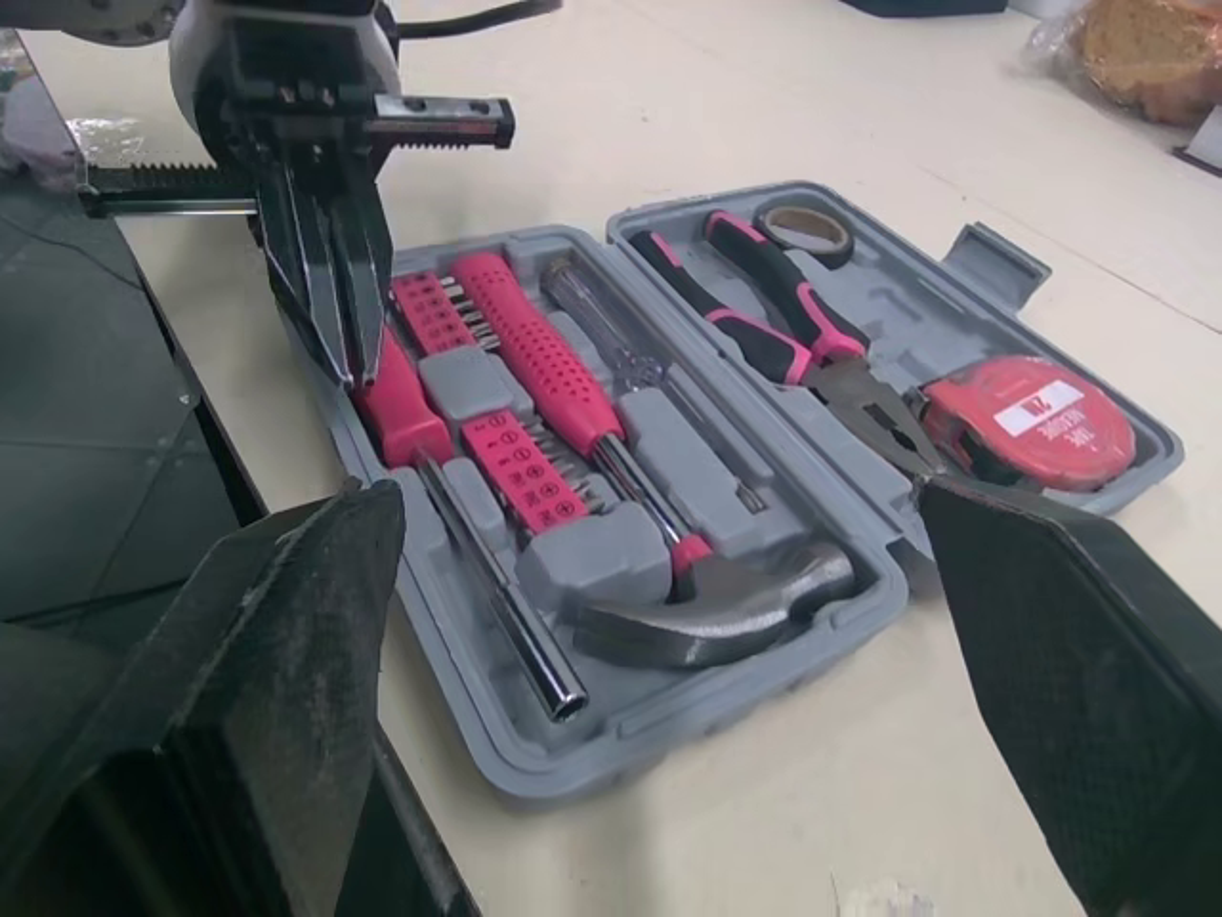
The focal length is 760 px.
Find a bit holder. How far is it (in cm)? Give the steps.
Pixel: (508, 459)
Edges: (497, 493), (544, 453)
Apparent size = √((544 − 497)² + (493 − 453)²) = 62 px
Actual size ≈ 1.8 cm
Depth = focal length × actual size / apparent size = 760 × 1.8 / 62 = 22.1 cm
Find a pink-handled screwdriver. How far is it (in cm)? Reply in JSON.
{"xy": [398, 411], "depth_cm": 21.8}
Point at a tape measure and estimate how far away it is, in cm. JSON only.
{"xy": [1022, 421], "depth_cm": 24.0}
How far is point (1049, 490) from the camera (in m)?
0.225
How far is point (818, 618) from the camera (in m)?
0.189
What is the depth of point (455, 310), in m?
0.259
